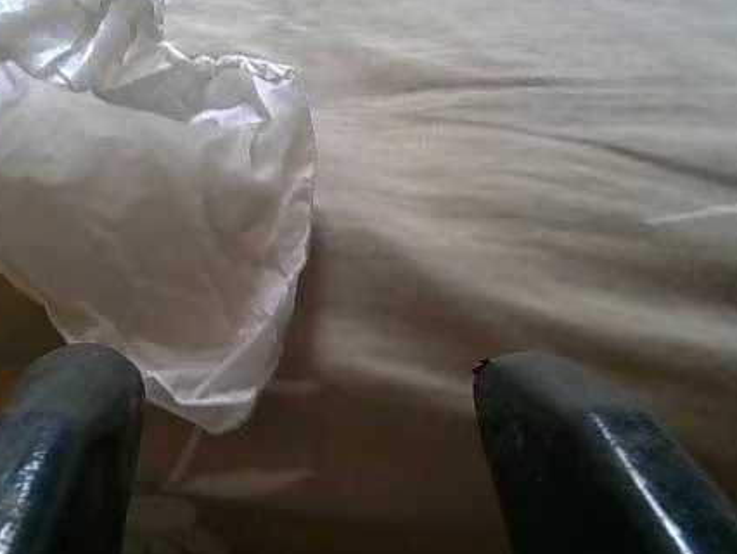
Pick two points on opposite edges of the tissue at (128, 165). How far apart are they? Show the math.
Physical size ≈ 8.1 cm
Opposite edges: (40, 303), (200, 56)
Apparent size = √((200 − 40)² + (303 − 56)²) = 294 px
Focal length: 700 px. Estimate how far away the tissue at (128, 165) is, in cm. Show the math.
Distance from the camera = focal length × physical size ÷ apparent size = 700 × 8.1 ÷ 294 = 19.3 cm
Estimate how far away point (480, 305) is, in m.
0.190
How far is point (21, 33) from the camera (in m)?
0.174
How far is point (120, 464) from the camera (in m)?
0.080
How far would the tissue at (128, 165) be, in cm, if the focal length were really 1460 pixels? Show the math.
Distance from the camera = focal length × physical size ÷ apparent size = 1460 × 8.1 ÷ 294 = 40.2 cm
